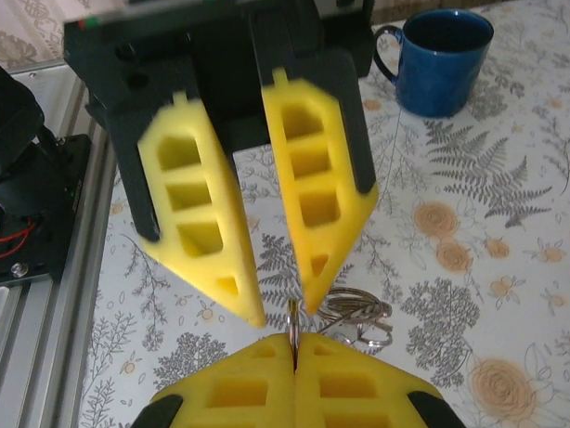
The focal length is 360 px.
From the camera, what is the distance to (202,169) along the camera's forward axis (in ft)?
0.314

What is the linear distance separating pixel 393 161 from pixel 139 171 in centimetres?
33.1

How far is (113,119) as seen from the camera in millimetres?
96

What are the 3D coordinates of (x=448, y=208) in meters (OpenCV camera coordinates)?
(0.156, -0.005, 0.342)

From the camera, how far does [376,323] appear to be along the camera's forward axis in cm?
28.7

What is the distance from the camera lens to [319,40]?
0.321 feet

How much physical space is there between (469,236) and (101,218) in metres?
0.369

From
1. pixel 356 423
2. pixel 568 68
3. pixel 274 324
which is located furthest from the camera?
pixel 568 68

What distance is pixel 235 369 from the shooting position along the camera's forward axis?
7.2 cm

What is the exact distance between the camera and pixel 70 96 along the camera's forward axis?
52.5cm

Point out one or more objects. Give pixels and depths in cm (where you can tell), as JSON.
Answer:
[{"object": "blue mug", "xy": [445, 61], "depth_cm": 34.9}, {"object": "keyring", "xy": [358, 308]}]

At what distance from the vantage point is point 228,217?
3.77 inches

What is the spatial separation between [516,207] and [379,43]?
1.028ft

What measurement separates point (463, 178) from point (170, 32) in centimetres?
33.7

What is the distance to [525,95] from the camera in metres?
0.423

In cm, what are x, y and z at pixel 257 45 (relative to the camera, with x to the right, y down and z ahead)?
(-0.7, -4.6, 9.8)

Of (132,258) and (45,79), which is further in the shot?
(45,79)

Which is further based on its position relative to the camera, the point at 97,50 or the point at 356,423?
the point at 97,50
